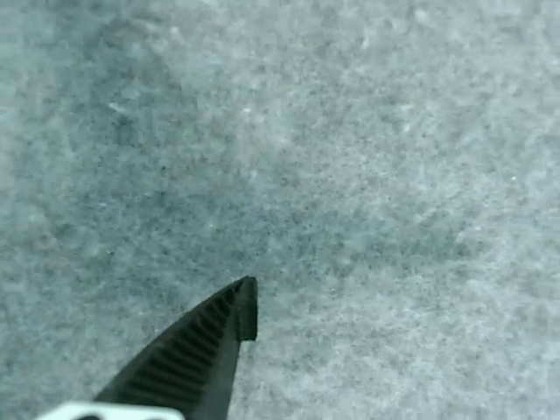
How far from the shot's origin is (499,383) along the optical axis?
0.457ft

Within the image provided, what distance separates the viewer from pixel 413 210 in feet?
0.463

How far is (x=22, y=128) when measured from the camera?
0.142 meters

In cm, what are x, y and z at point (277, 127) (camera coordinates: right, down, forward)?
(-0.4, -3.0, 14.3)

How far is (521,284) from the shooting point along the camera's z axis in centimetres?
14.0

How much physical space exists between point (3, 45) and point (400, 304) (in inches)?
6.76

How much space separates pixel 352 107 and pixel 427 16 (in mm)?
45

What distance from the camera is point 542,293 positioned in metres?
0.140

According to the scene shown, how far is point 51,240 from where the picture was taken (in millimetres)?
140

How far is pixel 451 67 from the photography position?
14.6 cm

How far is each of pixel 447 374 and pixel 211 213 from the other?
3.97 inches

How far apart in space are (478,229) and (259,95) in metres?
0.092

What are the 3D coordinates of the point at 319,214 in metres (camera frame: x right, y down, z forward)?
(0.011, 0.001, 0.141)

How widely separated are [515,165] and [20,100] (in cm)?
18.0

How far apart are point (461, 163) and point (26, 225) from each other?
0.157 m

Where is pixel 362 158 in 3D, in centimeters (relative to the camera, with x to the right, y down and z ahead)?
(2.6, -1.9, 14.2)

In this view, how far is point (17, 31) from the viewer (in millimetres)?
144

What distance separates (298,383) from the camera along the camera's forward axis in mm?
138
